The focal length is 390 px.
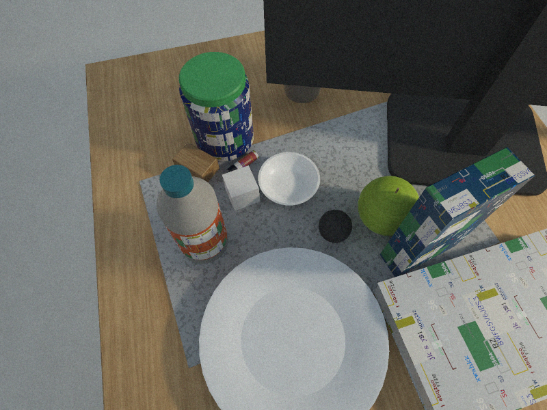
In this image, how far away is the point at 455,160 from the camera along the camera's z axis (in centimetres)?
55.2

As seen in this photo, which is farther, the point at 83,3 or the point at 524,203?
the point at 83,3

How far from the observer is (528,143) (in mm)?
564

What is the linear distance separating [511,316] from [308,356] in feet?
0.766

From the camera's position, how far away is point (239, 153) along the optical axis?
557 mm

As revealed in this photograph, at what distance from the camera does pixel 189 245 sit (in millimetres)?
439

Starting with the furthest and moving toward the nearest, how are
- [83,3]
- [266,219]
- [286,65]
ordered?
[83,3], [266,219], [286,65]

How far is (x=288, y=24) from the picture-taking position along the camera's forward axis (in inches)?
17.02

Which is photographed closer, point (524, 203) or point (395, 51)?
point (395, 51)

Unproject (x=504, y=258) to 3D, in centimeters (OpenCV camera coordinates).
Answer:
(27.9, 6.5, 46.5)

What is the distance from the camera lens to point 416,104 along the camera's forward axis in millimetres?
599

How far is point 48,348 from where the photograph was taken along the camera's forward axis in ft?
3.542

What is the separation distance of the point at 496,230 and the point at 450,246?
0.087 metres

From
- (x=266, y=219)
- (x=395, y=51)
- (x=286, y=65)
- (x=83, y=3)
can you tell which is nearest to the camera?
(x=395, y=51)

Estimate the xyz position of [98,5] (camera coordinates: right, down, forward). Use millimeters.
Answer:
(-790, -905, 1746)

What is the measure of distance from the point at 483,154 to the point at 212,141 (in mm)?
383

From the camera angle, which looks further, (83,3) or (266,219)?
(83,3)

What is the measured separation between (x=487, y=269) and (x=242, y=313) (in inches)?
11.69

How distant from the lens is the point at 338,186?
54.6cm

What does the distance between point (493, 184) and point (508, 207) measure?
0.754 ft

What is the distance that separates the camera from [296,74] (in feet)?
1.625

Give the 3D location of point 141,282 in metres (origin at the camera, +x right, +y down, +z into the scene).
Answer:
(-0.167, 0.098, 0.489)

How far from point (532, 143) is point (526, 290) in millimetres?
239
